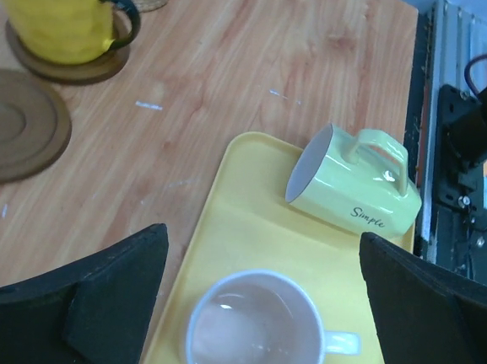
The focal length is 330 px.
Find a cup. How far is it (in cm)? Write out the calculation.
Location: (64, 25)
Endpoints: (13, 26), (139, 26)
Apparent size = 139 − 13 = 126 px
True size ≈ 10.7 cm
Distance from the camera = focal length × true size / apparent size = 330 × 10.7 / 126 = 28.0 cm
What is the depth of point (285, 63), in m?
0.411
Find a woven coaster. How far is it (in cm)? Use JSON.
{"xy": [148, 1], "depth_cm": 37.7}
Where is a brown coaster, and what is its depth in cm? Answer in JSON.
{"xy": [28, 114], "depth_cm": 28.8}
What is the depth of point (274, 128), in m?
0.371
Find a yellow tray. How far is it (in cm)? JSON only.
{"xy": [247, 228], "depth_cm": 31.6}
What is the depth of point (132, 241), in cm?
11.7
